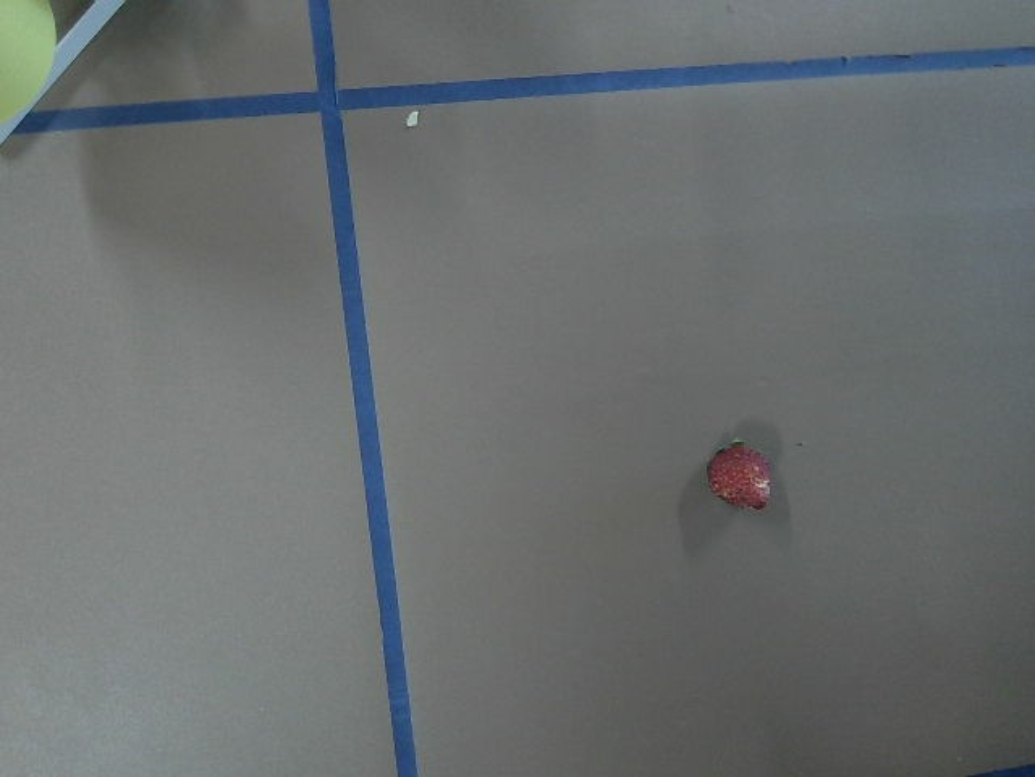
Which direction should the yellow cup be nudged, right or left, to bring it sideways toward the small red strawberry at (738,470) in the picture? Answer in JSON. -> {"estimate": "right"}
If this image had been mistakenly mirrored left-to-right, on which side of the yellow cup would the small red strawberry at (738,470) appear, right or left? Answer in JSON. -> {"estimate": "left"}
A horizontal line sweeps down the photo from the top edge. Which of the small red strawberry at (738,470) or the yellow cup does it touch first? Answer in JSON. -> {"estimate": "the yellow cup"}
